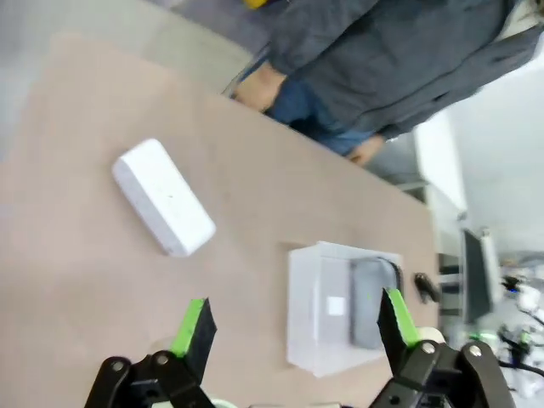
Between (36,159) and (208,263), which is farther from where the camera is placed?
(208,263)

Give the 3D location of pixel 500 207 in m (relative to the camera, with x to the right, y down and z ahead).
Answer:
(2.573, -0.134, 2.917)

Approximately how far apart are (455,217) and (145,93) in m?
2.545

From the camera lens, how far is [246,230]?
48.2cm

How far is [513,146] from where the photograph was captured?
2253mm

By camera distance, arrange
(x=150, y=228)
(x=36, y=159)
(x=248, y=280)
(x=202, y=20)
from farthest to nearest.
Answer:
(x=202, y=20) → (x=248, y=280) → (x=150, y=228) → (x=36, y=159)

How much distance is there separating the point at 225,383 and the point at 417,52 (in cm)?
61.2

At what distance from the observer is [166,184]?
32.6 cm

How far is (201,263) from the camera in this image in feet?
1.371

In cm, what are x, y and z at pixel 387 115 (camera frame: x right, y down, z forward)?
(22.2, -21.2, 57.5)

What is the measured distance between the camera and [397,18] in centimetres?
39.6

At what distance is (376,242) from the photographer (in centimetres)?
74.0

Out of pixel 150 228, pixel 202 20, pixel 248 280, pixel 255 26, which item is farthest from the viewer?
pixel 255 26

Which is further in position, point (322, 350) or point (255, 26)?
point (255, 26)

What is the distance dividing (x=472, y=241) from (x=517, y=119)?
1.198 m

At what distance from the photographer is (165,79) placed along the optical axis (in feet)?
1.363

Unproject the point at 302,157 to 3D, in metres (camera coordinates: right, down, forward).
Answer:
(0.048, -0.123, 0.601)

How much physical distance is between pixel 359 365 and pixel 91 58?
771mm

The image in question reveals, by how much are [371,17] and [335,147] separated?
13.21 inches

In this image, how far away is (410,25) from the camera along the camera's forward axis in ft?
1.297

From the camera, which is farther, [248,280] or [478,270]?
[478,270]

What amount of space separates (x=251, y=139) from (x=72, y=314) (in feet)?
1.266

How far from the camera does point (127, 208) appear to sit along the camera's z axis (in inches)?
14.08
